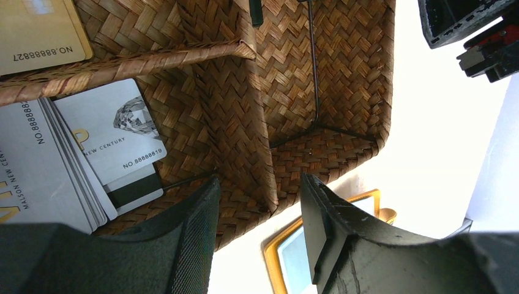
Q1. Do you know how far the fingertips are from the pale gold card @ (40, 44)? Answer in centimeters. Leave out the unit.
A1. 13.2

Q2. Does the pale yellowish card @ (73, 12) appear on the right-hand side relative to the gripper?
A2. No

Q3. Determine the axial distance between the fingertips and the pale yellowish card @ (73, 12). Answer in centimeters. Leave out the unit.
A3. 5.6

